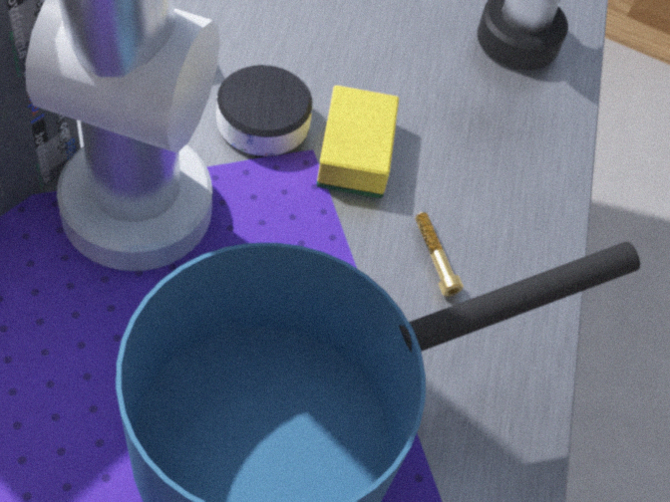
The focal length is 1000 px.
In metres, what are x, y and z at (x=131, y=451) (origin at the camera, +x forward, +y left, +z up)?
(0.644, 0.132, -0.130)

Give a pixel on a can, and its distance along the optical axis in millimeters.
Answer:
(263, 110), 874 millimeters

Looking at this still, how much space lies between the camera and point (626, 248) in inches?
27.48

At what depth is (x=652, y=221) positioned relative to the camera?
1905 millimetres

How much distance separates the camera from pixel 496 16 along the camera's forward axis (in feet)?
3.205

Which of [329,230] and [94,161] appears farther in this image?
[329,230]

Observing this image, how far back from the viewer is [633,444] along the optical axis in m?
1.640

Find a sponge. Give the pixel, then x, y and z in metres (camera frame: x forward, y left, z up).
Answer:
(358, 141), at (0.864, -0.020, 0.094)

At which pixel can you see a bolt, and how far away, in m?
[439, 257], 0.835 m

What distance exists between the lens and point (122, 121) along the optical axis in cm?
66.9

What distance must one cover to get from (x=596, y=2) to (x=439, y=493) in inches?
22.85

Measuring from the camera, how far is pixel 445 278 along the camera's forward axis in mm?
821

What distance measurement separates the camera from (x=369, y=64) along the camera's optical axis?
0.970 metres

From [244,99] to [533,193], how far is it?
272 millimetres

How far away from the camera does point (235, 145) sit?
883mm

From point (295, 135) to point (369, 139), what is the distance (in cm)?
6.6

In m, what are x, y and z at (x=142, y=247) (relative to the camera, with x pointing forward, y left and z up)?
(0.782, 0.151, 0.003)

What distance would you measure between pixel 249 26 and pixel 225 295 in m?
0.348

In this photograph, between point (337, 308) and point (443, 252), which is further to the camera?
point (443, 252)

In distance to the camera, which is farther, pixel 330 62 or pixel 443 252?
pixel 330 62

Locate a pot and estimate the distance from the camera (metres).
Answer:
[294,372], 0.771 metres
